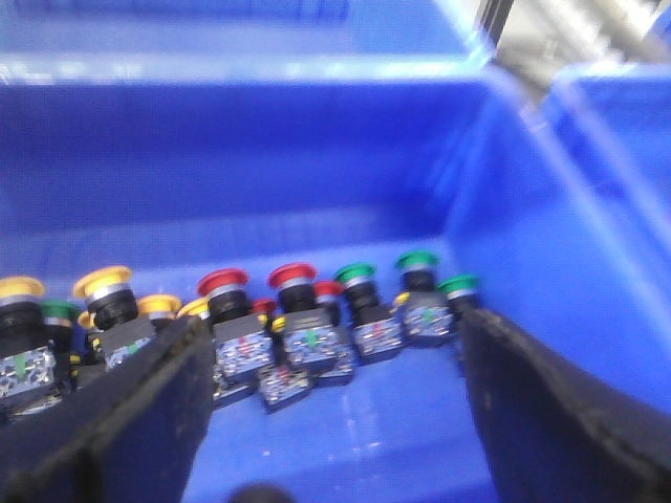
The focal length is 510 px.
Question: Is the crate near (314, 156) at a shallower depth than the red buttons near (224, 282)?
1) Yes
2) No
Answer: 2)

Question: Quick one: how much further out is point (493, 156) than point (136, 396)?
1) 51.3 inches
2) 13.0 inches
3) 25.8 inches
Answer: 2)

Question: Give the depth of point (624, 324) relative to the camera.
1) 12.1 inches
2) 19.4 inches
Answer: 1)

Question: What depth does the camera see point (503, 341) at?
1) 3.9 inches
2) 2.1 inches
Answer: 1)

Question: Please determine how far apart the crate near (314, 156) and point (343, 31) are.
1) 12.8 inches
2) 7.7 inches
Answer: 1)

Question: If I'm looking through this camera, how far away is point (157, 180)?
1) 15.8 inches
2) 28.4 inches
3) 50.9 inches
4) 91.4 inches
Answer: 1)

Question: Depth to point (343, 31), please.
1) 46.3 inches
2) 80.1 inches
3) 26.7 inches
4) 15.4 inches
Answer: 3)

